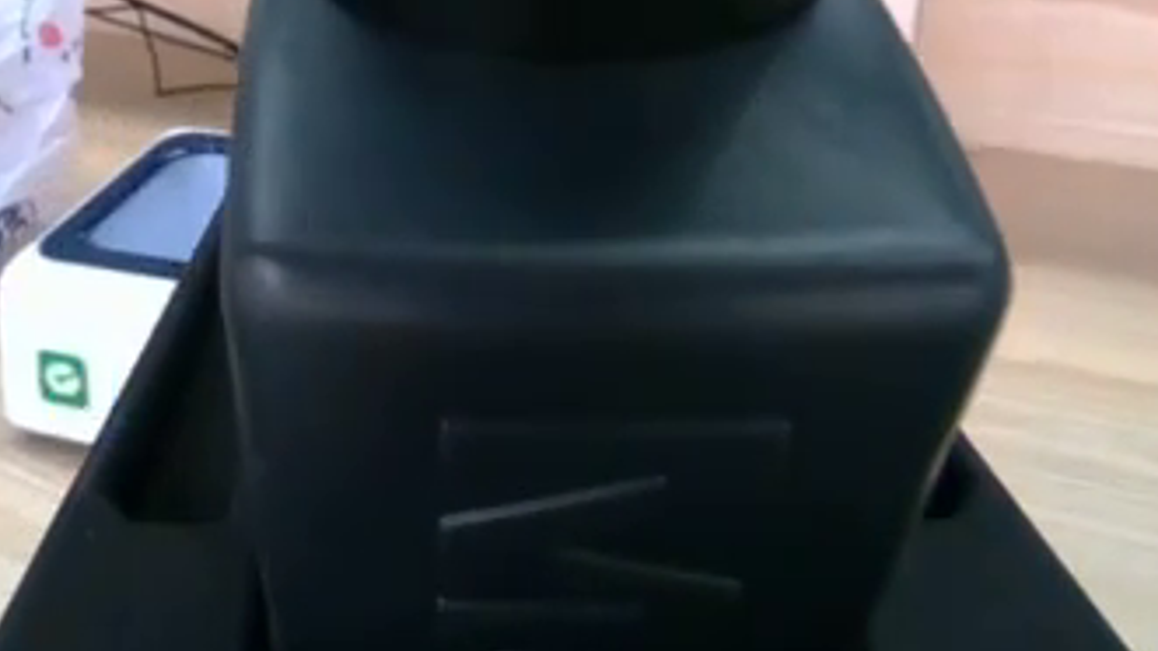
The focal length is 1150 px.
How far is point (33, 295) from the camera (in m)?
0.313
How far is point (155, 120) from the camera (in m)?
0.639
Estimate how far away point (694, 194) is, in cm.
5.8
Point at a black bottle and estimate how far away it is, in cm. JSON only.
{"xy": [617, 288], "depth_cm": 5.5}
